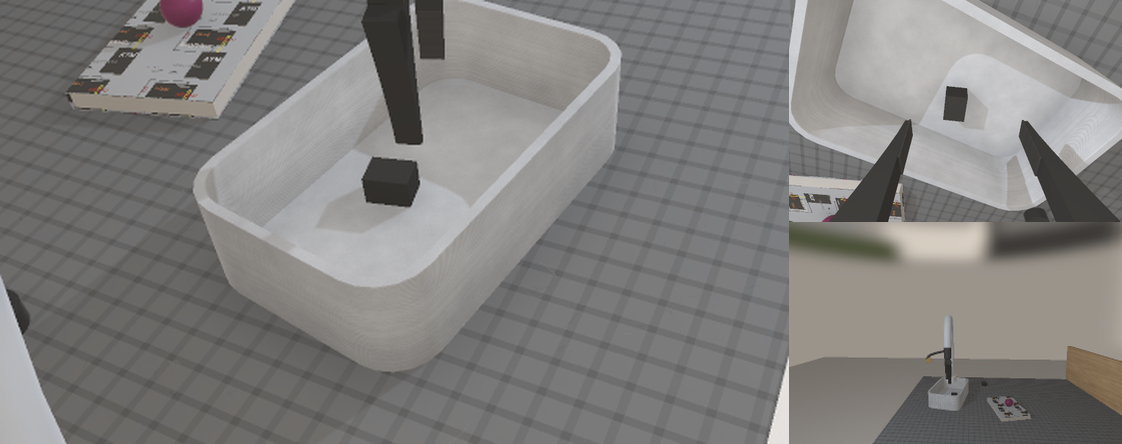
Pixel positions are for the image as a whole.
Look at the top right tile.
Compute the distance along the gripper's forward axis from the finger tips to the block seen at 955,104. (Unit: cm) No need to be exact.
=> 7 cm
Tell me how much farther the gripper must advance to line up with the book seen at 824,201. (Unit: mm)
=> 86 mm
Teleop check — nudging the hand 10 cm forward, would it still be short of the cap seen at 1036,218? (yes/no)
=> no
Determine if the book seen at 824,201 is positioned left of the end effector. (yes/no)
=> yes
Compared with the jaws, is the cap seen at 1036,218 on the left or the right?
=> right
